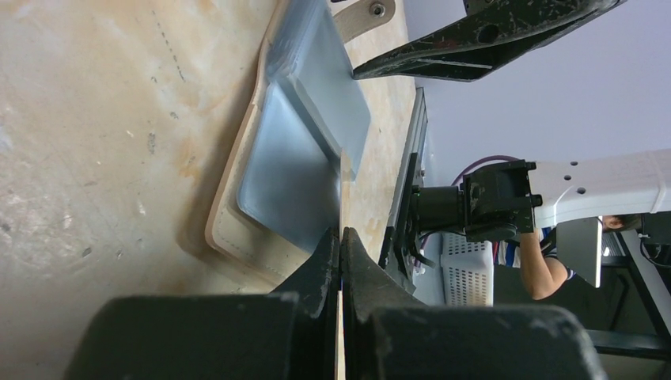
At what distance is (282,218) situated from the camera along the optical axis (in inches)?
5.78

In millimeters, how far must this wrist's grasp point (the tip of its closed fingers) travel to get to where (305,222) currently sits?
23

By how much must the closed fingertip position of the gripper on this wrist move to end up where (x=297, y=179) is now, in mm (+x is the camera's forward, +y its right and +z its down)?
(11, -21, -24)

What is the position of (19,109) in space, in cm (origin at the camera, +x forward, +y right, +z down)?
(7.1, -6.8, -1.7)

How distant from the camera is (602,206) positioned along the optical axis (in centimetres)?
35.4

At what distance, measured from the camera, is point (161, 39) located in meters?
0.105

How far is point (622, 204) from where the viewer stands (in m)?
0.346

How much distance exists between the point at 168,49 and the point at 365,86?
224mm

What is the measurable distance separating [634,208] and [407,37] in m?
0.381

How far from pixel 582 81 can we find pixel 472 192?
0.381 m

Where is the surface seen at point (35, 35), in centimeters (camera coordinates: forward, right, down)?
(7.5, -6.7, -3.4)

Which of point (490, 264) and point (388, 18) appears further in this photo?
point (490, 264)

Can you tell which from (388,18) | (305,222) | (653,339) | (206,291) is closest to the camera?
(206,291)

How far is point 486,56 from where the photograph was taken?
187mm

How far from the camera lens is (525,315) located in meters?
0.032

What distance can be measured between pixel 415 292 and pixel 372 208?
0.219 m

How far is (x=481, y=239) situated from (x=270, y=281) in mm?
334

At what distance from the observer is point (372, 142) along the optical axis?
1.076 ft

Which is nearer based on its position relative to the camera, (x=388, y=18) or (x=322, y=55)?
(x=322, y=55)

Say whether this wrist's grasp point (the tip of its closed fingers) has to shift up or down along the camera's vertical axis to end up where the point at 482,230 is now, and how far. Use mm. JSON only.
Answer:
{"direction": "down", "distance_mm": 28}

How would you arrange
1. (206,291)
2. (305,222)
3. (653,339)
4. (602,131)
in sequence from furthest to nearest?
(653,339), (602,131), (305,222), (206,291)

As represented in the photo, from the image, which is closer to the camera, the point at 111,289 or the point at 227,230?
the point at 111,289

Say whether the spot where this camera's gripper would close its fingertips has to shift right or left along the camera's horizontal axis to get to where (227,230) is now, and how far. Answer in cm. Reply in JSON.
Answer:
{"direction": "left", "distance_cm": 4.1}

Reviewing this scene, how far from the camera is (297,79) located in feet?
0.496

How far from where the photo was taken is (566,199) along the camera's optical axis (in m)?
0.359

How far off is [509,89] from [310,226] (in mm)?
616

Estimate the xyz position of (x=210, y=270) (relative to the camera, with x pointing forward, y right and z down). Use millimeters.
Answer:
(121, -46, 28)
